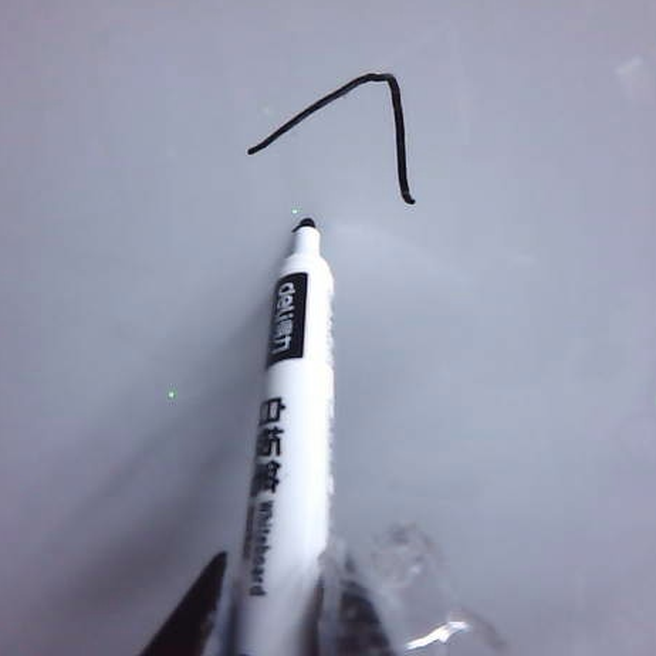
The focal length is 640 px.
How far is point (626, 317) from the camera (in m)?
0.165
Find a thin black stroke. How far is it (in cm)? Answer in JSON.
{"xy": [401, 159], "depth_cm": 16.9}
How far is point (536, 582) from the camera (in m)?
0.191
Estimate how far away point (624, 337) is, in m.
0.166
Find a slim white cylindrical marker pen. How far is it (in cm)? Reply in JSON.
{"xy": [287, 527], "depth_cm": 10.3}
